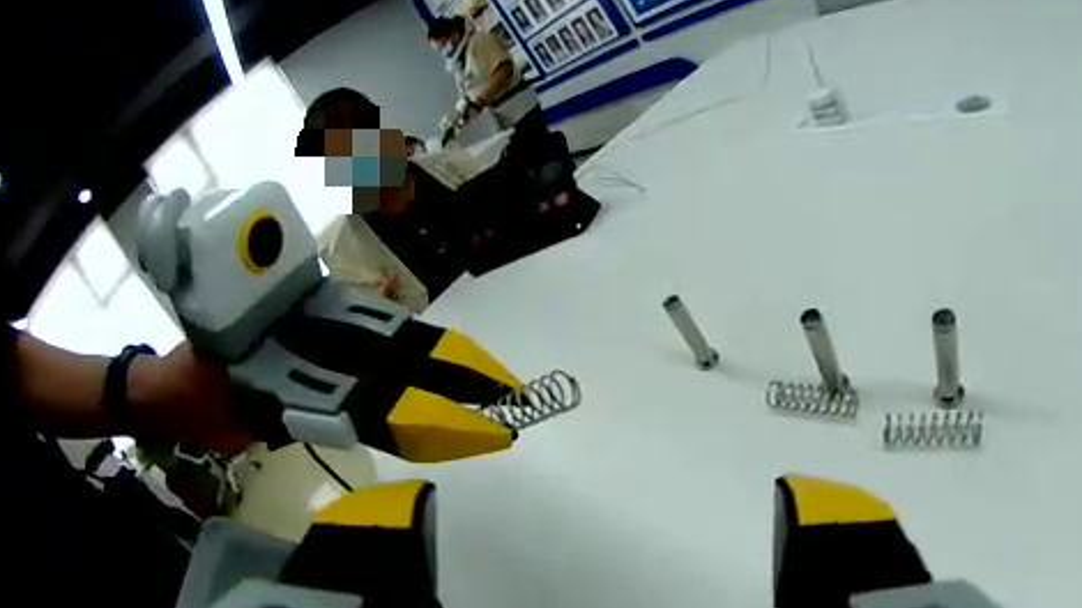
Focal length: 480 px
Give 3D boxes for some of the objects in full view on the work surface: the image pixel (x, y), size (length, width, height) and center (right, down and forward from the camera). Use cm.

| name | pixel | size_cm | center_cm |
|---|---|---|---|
| metal pin | [949, 390] | [1.6, 1.0, 5.7] | [18.1, 3.3, 16.2] |

